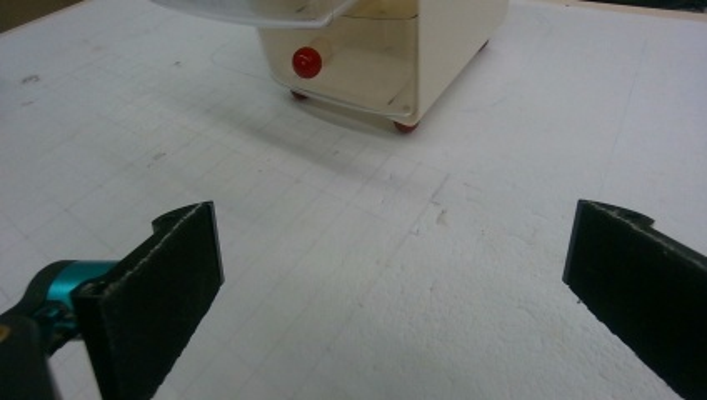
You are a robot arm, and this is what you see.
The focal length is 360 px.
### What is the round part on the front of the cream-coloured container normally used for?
It is normally gripped to open or close the panel it is attached to.

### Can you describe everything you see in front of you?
Two dark gripper fingers reach in from the left and right over a white surface marked with faint lines and scuffs. Beyond them, near the top, stands a cream-coloured container with a clear front panel, a round red knob and small red feet. Nothing is held between the fingers.

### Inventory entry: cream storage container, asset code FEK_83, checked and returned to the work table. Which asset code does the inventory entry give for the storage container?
FEK_83

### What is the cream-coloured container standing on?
It is standing on the white surface.

### Estimate the camera's range to the red knob at [307, 60].
205 millimetres

